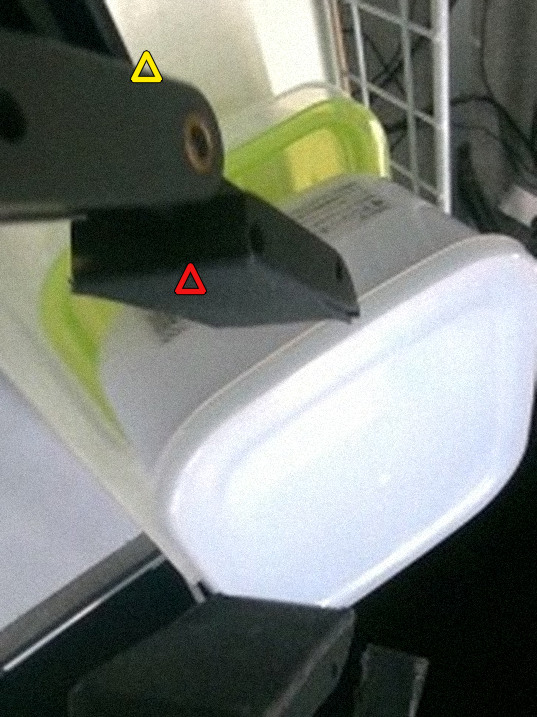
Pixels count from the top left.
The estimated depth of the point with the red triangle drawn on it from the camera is 0.3 feet.
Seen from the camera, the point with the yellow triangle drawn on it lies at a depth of 0.7 feet.
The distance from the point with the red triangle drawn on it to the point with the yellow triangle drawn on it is 0.5 feet.
